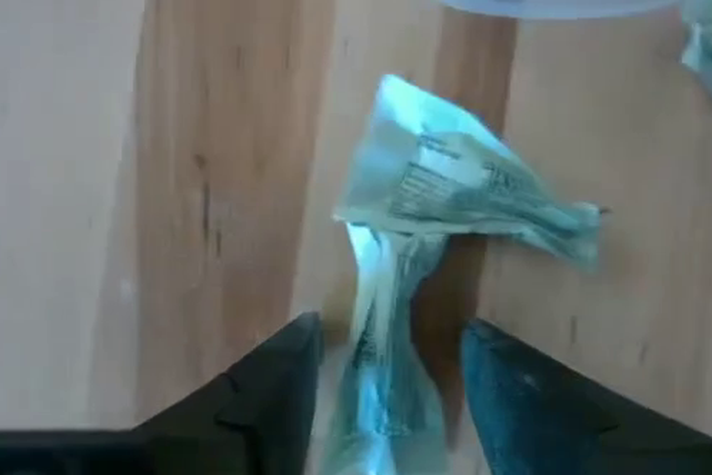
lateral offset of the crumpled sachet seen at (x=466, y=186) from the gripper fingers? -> 0.6 inches right.
